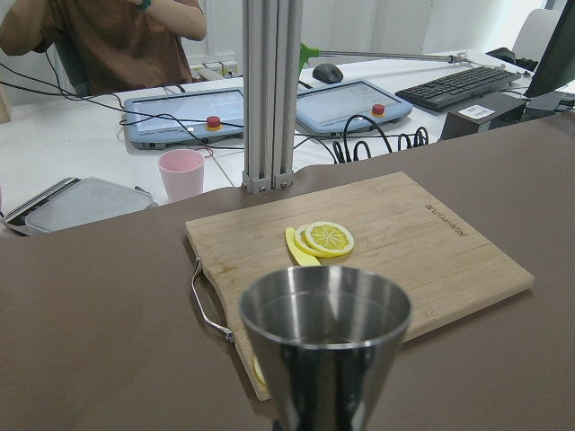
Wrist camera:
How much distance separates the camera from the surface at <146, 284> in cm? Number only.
44.4
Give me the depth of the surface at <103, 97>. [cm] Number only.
108.3
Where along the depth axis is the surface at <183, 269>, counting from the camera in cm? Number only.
46.3
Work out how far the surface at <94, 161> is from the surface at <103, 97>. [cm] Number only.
33.2
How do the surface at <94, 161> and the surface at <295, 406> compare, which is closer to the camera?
surface at <295, 406>
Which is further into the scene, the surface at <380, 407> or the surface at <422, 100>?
surface at <422, 100>
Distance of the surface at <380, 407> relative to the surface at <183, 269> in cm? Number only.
24.6
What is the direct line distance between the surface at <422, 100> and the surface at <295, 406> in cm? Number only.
108.5
